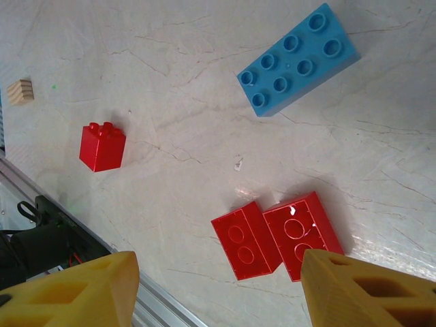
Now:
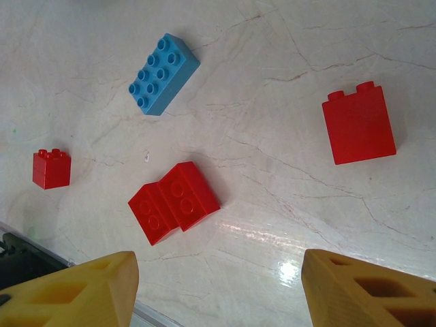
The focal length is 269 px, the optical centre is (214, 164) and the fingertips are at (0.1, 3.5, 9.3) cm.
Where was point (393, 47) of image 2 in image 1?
out of view
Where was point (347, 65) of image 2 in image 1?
out of view
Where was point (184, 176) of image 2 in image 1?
[313, 218]
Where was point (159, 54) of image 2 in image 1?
[304, 36]
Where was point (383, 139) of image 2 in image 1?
out of view
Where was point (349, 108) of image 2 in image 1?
out of view
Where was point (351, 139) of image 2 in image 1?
out of view
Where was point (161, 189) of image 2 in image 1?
[268, 221]
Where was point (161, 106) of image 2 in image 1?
[281, 107]
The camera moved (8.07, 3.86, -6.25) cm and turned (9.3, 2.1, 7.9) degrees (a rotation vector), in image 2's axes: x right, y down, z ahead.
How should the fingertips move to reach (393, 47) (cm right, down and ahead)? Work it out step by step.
Same point in image 1: out of view, so can't triangulate
Depth ≈ 15.0 cm
Right of the camera = (x - centre x) × depth / focal length = (393 - 214) × 15.0 / 269 = 10.0 cm
Down from the camera = (y - centre y) × depth / focal length = (47 - 164) × 15.0 / 269 = -6.5 cm
Offset = (right, down, depth) - fingertips = (10.0, -6.5, 15.0) - (0.1, 3.5, 9.3) = (9.9, -10.0, 5.7) cm
Between the fingers? no
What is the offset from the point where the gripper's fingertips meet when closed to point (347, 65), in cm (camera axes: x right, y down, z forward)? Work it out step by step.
Same point in image 1: out of view, so can't triangulate
Depth ≈ 16.4 cm
Right of the camera = (x - centre x) × depth / focal length = (347 - 214) × 16.4 / 269 = 8.1 cm
Down from the camera = (y - centre y) × depth / focal length = (65 - 164) × 16.4 / 269 = -6.0 cm
Offset = (right, down, depth) - fingertips = (8.1, -6.0, 16.4) - (0.1, 3.5, 9.3) = (8.0, -9.5, 7.1) cm
Between the fingers? no
